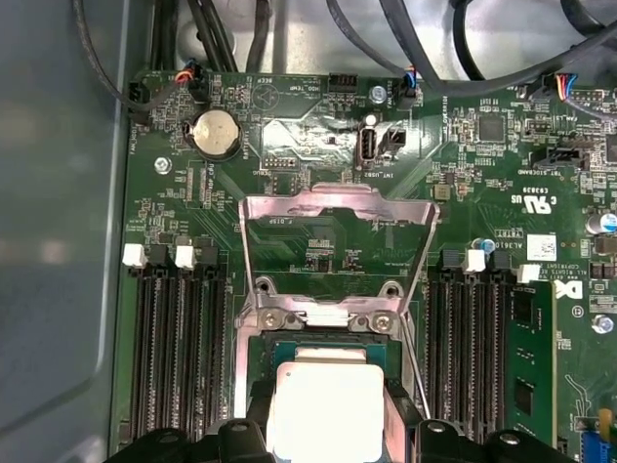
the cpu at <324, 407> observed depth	0.146 metres
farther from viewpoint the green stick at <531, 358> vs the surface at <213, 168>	The surface at <213, 168>
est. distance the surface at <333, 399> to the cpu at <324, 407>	0.004 metres
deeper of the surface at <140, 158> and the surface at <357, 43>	The surface at <140, 158>
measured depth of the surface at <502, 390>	0.161 metres
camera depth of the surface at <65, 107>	0.131 metres
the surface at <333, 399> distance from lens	0.146 metres
